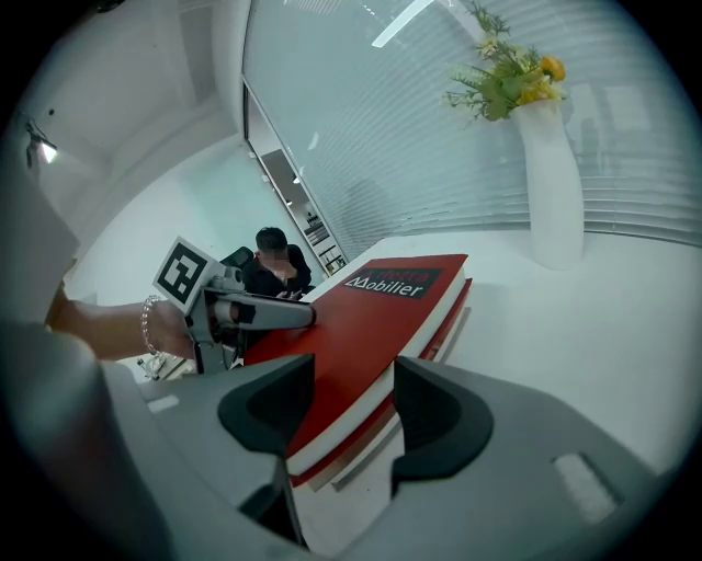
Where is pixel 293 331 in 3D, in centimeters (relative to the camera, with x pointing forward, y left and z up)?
(17.6, 6.8, -6.6)

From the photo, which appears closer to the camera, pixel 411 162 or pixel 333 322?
pixel 333 322

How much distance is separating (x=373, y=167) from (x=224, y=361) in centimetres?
65.6

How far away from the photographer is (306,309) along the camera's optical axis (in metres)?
0.17

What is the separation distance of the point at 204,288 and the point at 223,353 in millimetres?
74

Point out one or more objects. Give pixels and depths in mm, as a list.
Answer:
- red book (374, 307): 157 mm

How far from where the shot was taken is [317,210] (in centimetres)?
109.6

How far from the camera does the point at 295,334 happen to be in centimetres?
16.8

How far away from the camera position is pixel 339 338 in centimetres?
13.7

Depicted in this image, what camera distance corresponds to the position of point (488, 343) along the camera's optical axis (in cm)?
15.5

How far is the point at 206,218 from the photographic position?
1.45 meters

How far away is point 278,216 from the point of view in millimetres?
1840

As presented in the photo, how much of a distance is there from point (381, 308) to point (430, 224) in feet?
1.51

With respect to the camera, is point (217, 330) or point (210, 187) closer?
point (217, 330)

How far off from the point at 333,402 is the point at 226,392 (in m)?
0.07

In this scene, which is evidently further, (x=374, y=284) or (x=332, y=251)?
(x=332, y=251)

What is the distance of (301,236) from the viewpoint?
198.5 cm

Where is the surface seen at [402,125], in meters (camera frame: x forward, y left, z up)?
(0.361, -0.136, 0.415)
